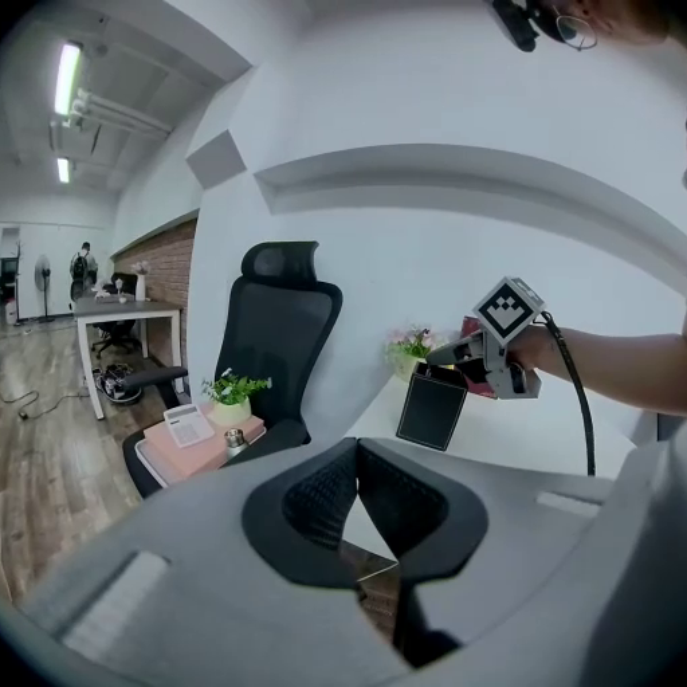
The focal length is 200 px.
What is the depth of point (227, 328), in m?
0.74
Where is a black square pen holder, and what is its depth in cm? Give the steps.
Location: (438, 389)
Edge pixels: (407, 398), (459, 413)
Size in the image = sqrt((459 - 407)^2 + (413 - 398)^2) = 54 px
Physical size ≈ 8.1 cm
Depth = focal length * physical size / size in the image = 200 * 8.1 / 54 = 30.0 cm
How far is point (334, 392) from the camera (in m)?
0.84
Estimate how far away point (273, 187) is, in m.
0.79
